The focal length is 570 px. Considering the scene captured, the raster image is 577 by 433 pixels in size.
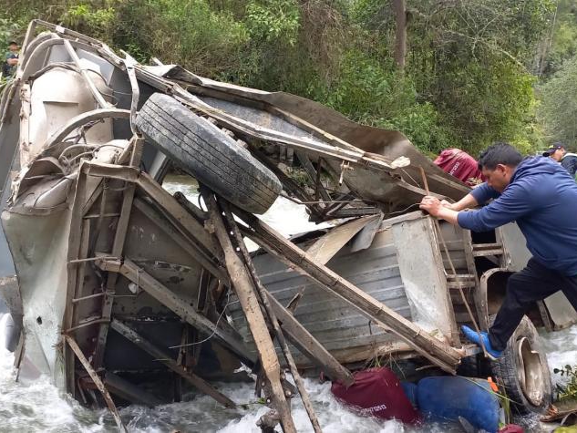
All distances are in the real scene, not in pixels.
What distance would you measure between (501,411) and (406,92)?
12172mm

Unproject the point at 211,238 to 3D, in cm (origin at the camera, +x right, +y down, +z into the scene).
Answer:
(-48, 13, 355)

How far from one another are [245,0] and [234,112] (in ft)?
38.7

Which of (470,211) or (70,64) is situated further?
(70,64)

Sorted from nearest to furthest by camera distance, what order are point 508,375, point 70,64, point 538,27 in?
point 508,375, point 70,64, point 538,27

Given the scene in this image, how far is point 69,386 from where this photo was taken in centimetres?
383

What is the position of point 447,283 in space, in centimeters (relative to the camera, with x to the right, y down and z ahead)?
(106, 44, 379)

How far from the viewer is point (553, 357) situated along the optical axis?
5485 millimetres

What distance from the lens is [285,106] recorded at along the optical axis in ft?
13.8

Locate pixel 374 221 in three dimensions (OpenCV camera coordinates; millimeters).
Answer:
(632, 40, 4211)

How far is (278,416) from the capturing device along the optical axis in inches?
121

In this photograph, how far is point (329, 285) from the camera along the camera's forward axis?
3.48 meters

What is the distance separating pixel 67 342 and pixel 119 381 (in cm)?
60

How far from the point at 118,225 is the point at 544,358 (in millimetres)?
3290

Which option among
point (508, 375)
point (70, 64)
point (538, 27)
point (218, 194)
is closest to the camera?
point (218, 194)

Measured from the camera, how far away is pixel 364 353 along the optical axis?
3919 mm

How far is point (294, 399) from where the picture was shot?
183 inches

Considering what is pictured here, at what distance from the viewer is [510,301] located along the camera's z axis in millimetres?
3669

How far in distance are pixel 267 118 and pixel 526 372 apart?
2743 mm

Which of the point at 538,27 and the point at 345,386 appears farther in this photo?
the point at 538,27

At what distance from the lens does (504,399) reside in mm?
3896

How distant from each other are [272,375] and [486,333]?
1.61 m
